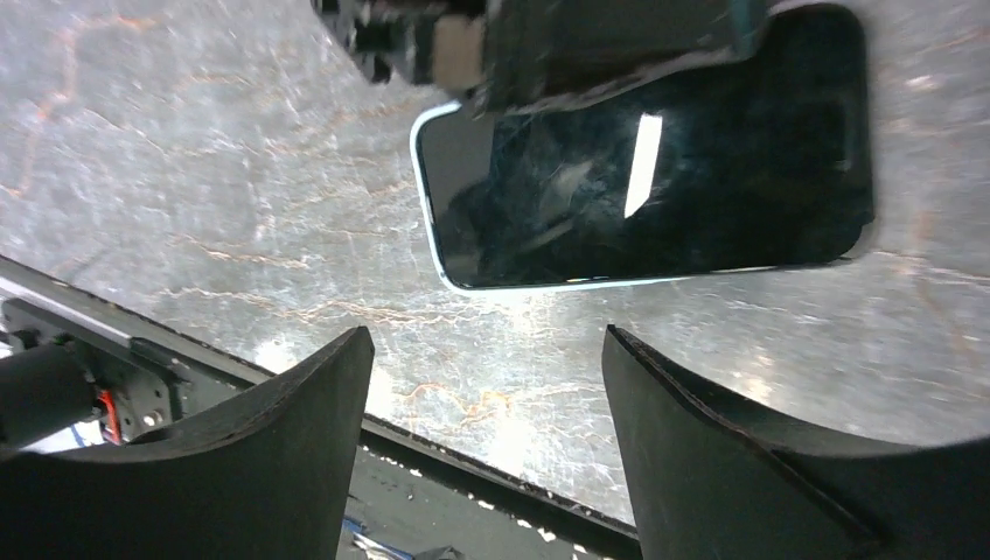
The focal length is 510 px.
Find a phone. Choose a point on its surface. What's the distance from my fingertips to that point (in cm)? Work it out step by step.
Where the fingertips would meet: at (485, 340), depth ~ 14.9 cm
Phone: at (692, 177), depth ~ 16.8 cm
Forward = object depth - fingertip depth = 16.8 - 14.9 = 1.9 cm
Right of the fingertips ~ 6.9 cm
Down from the fingertips ~ -5.2 cm
Distance = sqrt(forward**2 + right**2 + down**2) = sqrt(1.9**2 + 6.9**2 + (-5.2)**2) = 8.8 cm
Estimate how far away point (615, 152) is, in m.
0.175
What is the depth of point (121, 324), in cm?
35.4
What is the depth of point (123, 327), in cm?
35.4
